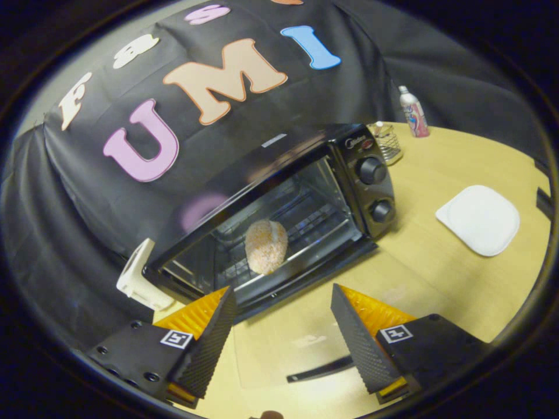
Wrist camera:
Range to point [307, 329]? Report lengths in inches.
7.9
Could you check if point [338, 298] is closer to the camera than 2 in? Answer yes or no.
No.
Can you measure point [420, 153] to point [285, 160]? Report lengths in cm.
44.9
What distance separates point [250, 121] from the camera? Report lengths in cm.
59.0
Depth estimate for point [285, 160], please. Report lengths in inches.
7.5
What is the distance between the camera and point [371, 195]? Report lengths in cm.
22.0
